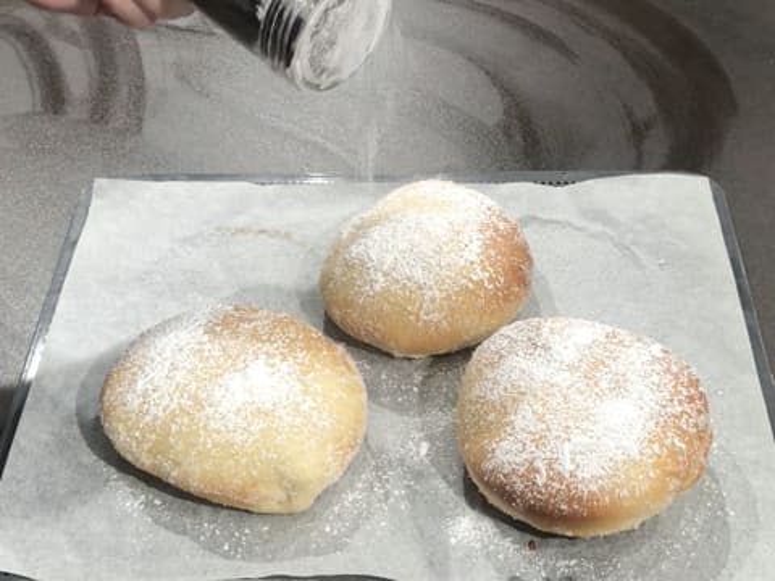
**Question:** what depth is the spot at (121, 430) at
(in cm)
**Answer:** Depth: 61.7 cm.

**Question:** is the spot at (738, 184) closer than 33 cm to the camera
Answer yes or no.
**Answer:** No

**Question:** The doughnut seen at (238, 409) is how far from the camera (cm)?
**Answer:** It's roughly 60.6 cm from the lens.

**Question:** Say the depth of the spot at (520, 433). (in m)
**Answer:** Estimated at 0.602 m.

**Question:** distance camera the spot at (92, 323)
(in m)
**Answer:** Maybe 0.687 m.

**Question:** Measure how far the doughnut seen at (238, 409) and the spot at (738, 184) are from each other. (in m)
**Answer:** approx 0.325 m

